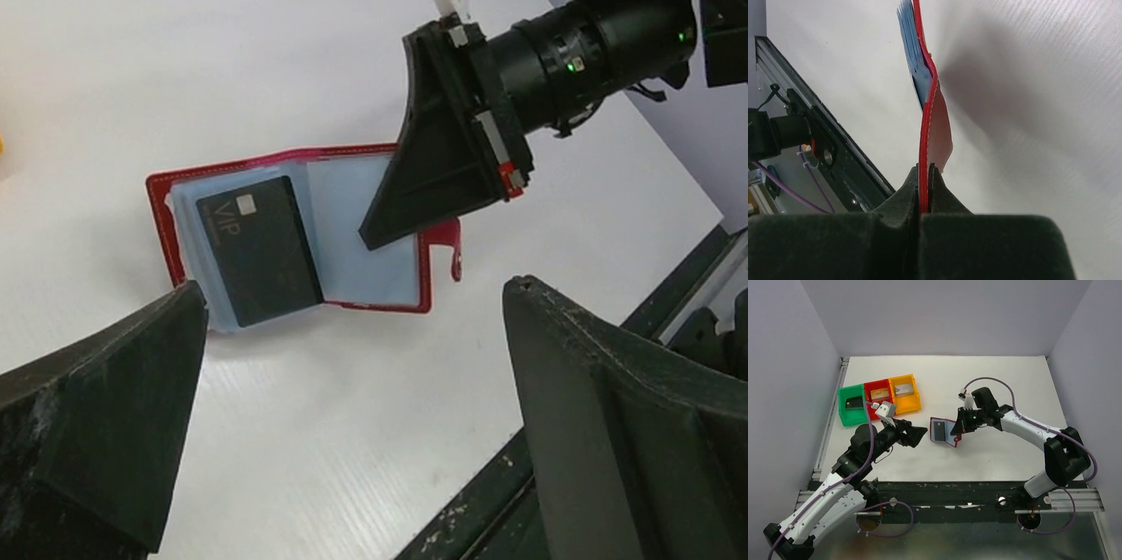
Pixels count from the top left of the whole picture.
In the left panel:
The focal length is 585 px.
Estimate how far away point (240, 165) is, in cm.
32.9
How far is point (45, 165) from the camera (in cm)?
37.7
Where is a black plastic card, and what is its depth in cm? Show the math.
Position in the image: (258, 251)
Opposite edges: (242, 187), (280, 314)
Size in the image = √((280 - 242)² + (314 - 187)²) = 133 px
Physical size ≈ 8.0 cm
Depth = focal length × physical size / size in the image = 585 × 8.0 / 133 = 35.2 cm
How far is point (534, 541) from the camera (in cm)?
40.6
